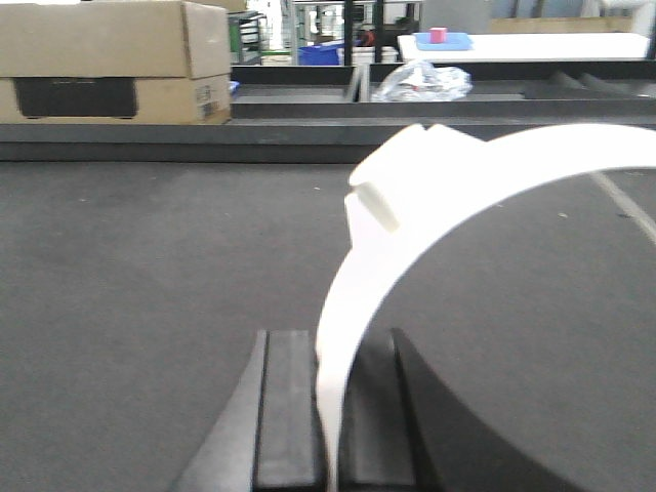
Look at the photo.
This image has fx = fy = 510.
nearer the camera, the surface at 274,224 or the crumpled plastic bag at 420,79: The surface at 274,224.
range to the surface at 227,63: 1.164 m.
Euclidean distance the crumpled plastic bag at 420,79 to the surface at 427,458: 1.687 m.
